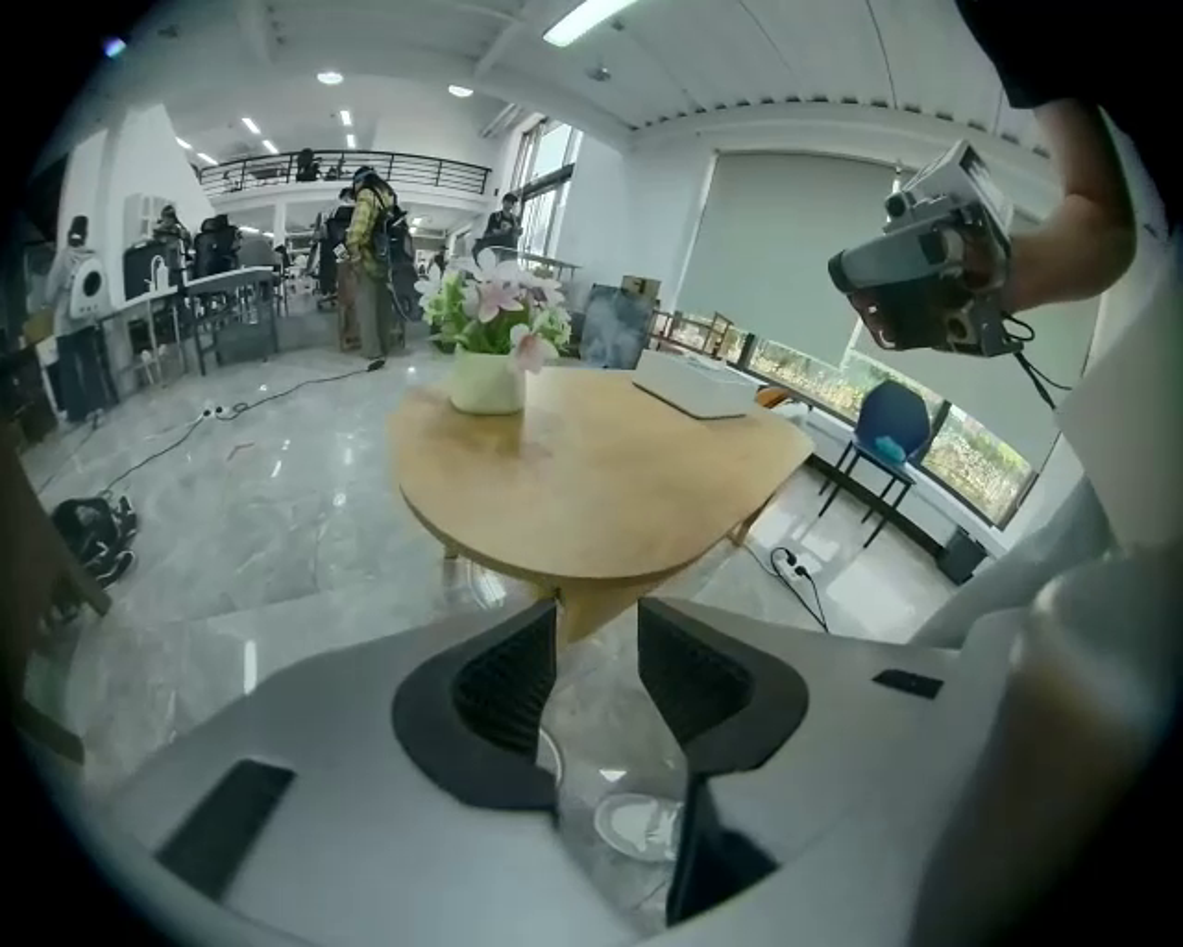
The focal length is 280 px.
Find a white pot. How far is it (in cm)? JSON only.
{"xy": [483, 385], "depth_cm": 32.0}
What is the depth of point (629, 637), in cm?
59.3
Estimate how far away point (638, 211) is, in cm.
253.2
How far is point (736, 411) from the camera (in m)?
0.615
